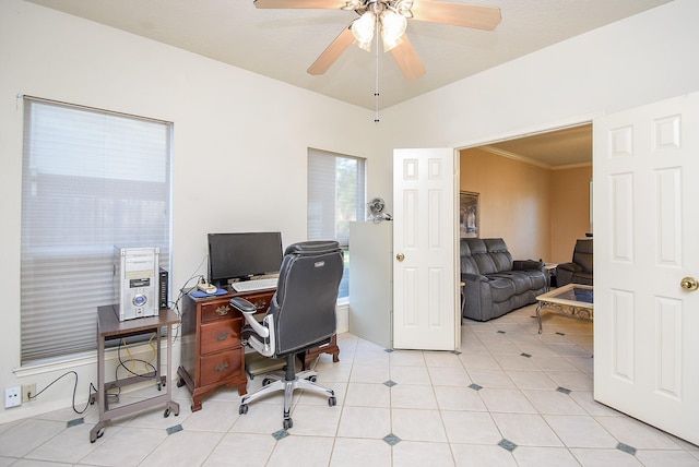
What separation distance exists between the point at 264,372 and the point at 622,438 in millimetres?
2545

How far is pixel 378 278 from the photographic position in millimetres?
3322

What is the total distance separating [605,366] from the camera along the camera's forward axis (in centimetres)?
219

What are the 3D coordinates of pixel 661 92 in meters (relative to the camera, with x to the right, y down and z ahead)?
(2.11, -0.96, 2.08)

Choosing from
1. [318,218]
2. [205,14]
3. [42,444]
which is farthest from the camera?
[318,218]

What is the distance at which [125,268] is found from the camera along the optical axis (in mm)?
2025

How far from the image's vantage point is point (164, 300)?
2.24 m

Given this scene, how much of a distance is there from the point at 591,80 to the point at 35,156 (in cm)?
410

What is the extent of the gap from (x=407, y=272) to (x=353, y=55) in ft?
6.99

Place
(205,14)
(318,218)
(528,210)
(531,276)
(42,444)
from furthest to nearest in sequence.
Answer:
(528,210) → (531,276) → (318,218) → (205,14) → (42,444)

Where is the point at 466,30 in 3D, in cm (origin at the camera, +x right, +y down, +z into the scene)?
(91, -157, 237)

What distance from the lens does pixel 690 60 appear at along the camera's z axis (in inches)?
77.9

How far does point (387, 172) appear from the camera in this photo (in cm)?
399

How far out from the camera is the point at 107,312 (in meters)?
2.15

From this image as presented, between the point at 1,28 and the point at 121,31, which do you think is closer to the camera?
the point at 1,28

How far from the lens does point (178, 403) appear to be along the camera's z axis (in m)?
2.22

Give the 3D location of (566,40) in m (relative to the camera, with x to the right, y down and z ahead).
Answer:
(1.76, -1.57, 2.49)

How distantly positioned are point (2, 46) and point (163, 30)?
0.96 m

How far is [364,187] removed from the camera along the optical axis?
4.03m

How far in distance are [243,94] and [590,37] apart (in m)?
2.95

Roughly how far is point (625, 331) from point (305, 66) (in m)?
3.32

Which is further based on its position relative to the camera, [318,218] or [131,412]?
[318,218]

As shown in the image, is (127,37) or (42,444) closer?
(42,444)
